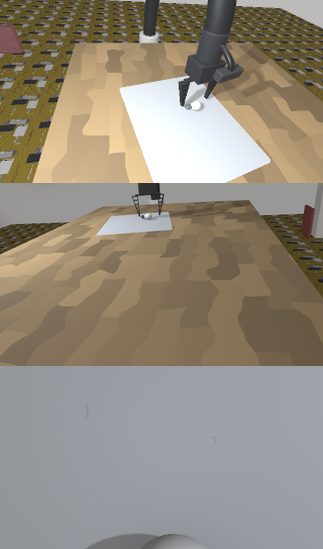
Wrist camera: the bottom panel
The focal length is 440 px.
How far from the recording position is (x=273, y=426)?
0.478 ft

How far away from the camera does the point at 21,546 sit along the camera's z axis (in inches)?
5.83

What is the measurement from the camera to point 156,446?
5.73 inches

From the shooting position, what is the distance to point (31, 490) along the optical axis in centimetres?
14.6

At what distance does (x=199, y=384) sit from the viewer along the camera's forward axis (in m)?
0.144
